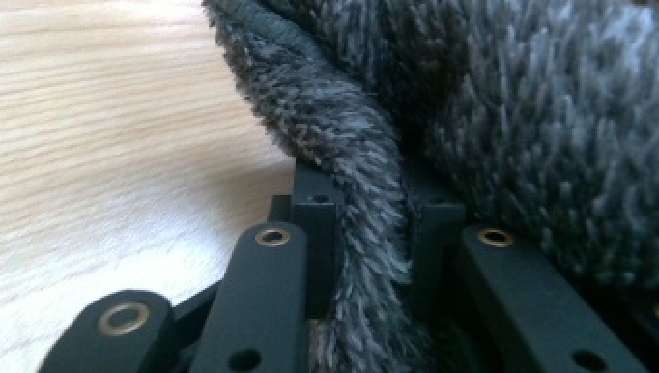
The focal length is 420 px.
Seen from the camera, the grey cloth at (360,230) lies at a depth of 86 mm.
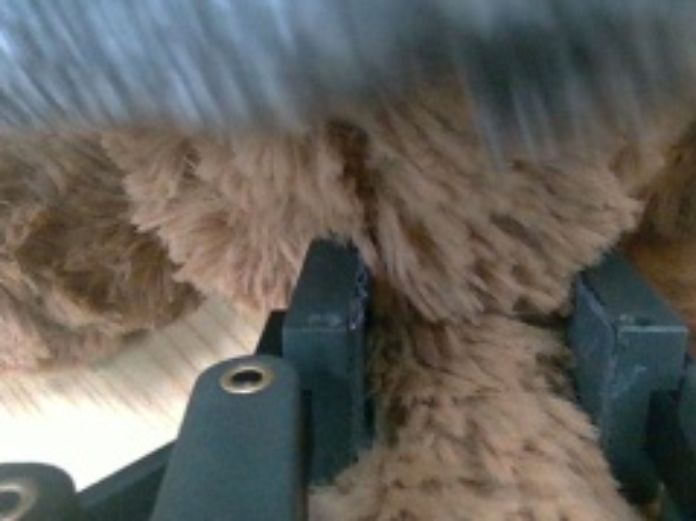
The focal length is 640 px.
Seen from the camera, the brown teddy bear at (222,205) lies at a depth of 95 mm.
